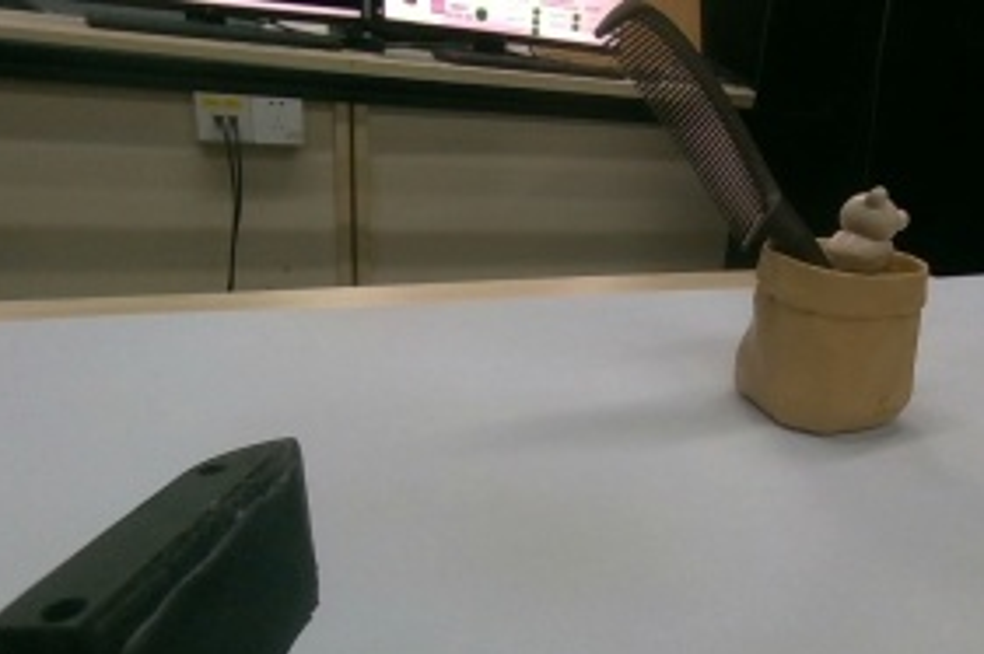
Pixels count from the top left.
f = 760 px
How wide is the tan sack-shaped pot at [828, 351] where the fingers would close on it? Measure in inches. about 3.0 inches
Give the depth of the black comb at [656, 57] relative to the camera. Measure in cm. about 30.4 centimeters
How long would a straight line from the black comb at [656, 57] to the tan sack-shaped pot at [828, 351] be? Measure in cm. about 14.3 centimeters
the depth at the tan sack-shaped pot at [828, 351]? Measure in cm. about 33.7 centimeters
